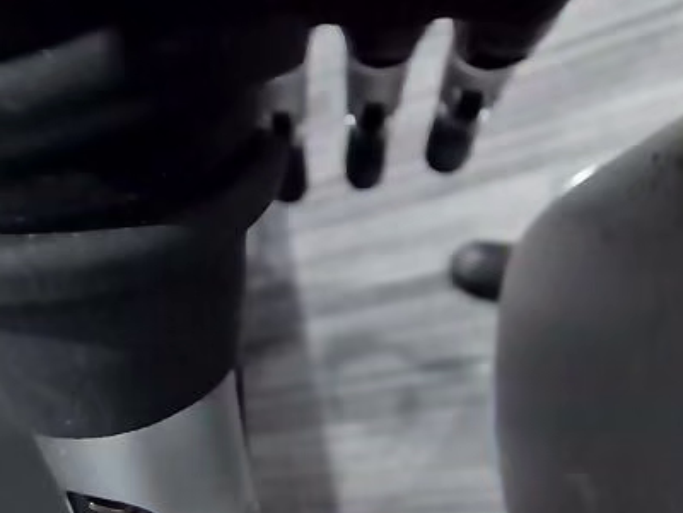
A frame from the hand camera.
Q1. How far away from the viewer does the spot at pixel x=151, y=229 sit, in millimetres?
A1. 55 mm.

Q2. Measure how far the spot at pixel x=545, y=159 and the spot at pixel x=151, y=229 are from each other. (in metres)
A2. 0.570 m.

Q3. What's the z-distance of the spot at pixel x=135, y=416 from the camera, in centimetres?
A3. 6.6 cm.

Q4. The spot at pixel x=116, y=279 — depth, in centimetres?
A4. 5.5 cm.

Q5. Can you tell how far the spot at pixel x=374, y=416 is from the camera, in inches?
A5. 24.4 in.

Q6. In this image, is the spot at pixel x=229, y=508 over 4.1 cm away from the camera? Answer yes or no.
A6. Yes.

